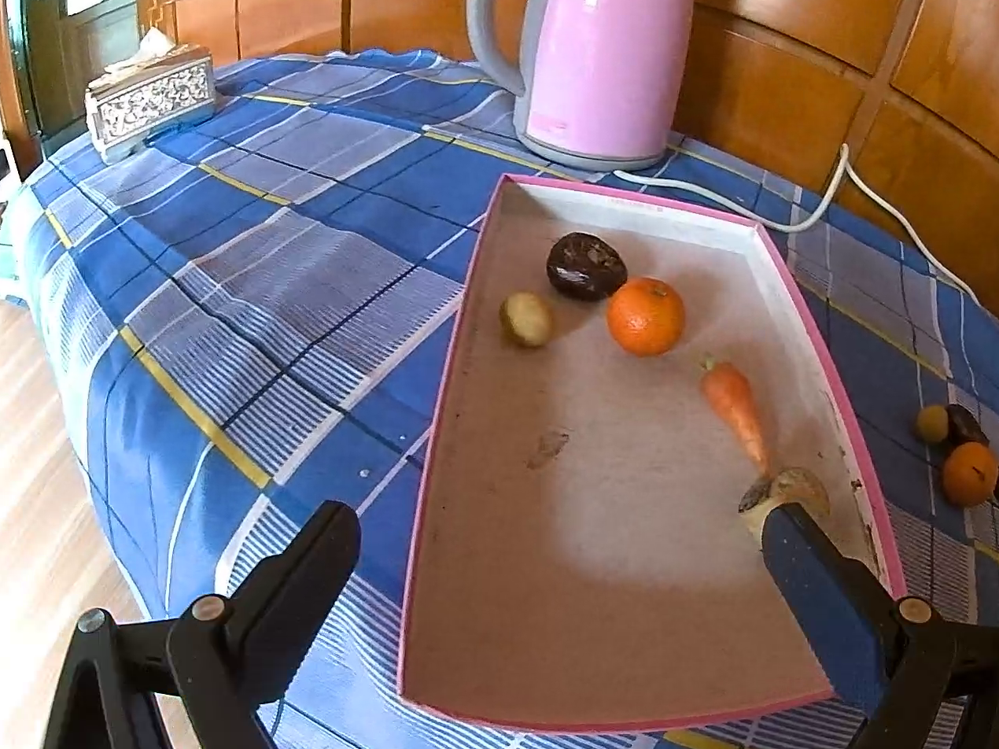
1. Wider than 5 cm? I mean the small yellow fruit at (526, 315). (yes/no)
no
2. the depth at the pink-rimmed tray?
about 16.2 cm
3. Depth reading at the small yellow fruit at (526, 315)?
about 22.1 cm
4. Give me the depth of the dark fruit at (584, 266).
about 25.3 cm
